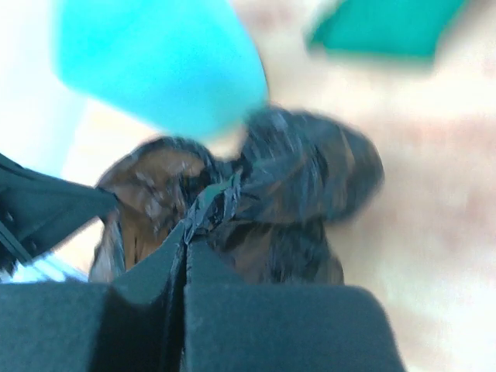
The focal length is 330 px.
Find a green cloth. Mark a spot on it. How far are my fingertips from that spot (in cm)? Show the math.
Where the fingertips would meet: at (188, 227), depth ≈ 14.9 cm
Green cloth: at (389, 27), depth ≈ 42.7 cm
Ahead = object depth - fingertip depth = 42.7 - 14.9 = 27.8 cm
Right of the fingertips ≈ 24.8 cm
Down from the fingertips ≈ -22.2 cm
Straight-line distance = √(ahead² + right² + down²) = √(27.8² + 24.8² + (-22.2)²) = 43.4 cm
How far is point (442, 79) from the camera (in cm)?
41.4
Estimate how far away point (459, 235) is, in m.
0.366
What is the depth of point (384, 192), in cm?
41.8
